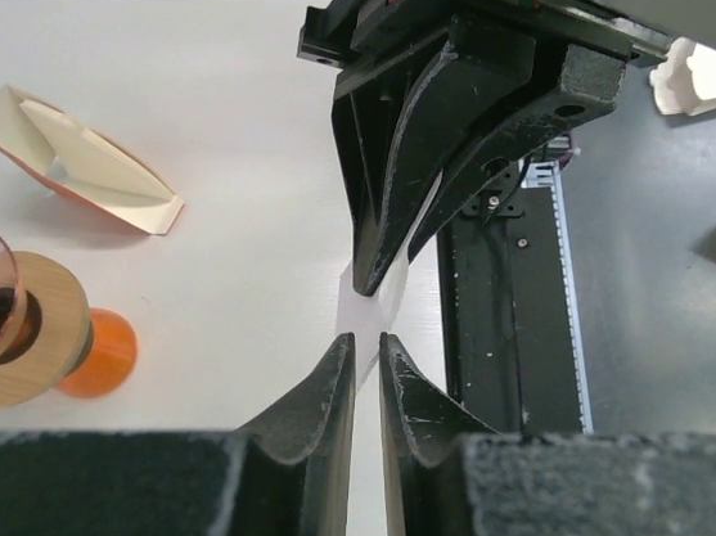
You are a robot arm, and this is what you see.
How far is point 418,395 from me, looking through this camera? 0.096 m
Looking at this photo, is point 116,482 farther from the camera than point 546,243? No
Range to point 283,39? 0.644 m
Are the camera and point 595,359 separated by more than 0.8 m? No
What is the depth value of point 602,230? 0.552 m
